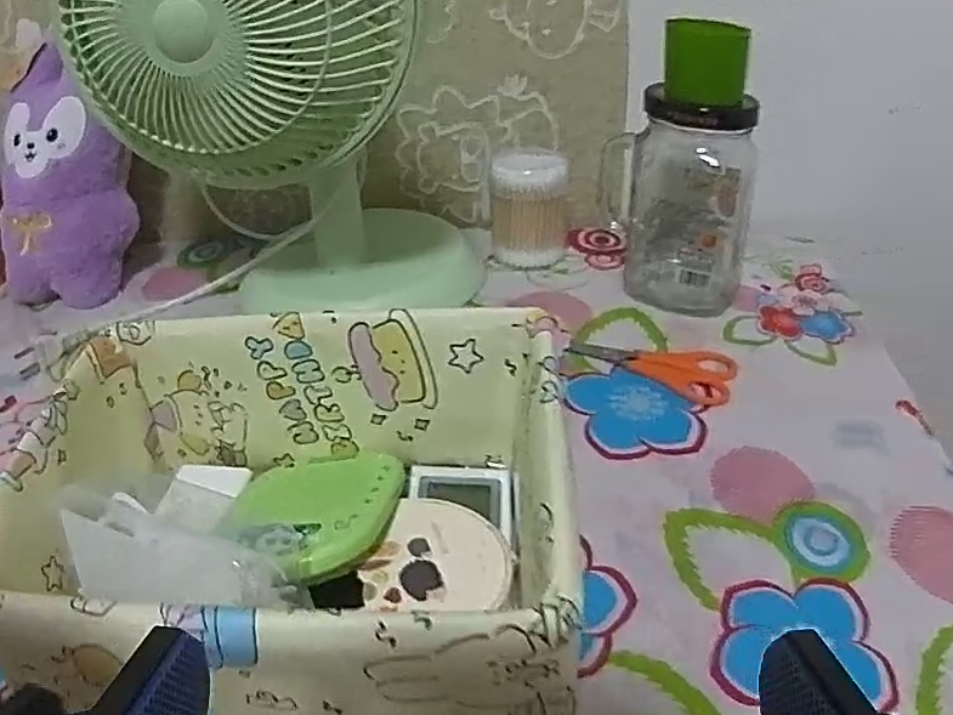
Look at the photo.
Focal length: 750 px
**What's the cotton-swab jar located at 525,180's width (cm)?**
5.3 cm

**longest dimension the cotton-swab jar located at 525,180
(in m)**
0.085 m

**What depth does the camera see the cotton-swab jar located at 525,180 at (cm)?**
49.3 cm

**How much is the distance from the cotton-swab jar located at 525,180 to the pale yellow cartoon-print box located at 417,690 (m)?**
0.387 m

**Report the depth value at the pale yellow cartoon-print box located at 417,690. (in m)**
0.196 m

